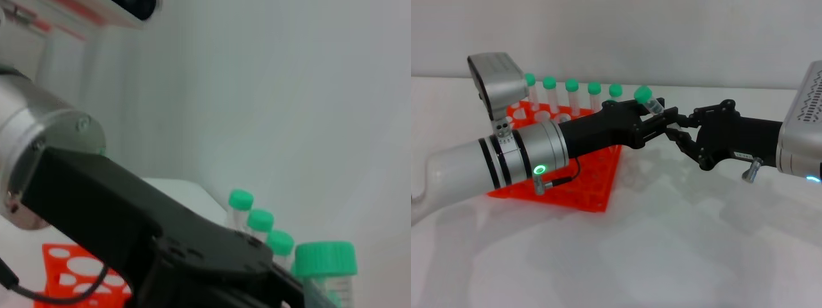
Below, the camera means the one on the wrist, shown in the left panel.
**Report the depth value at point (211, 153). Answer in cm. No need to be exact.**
Estimated at 76 cm.

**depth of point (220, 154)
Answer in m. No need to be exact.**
Estimated at 0.74 m.

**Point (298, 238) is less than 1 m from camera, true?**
Yes

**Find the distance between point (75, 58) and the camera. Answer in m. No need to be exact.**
Approximately 1.20 m.

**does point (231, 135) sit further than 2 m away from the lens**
No

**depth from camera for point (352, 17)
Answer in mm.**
It's roughly 548 mm from the lens.

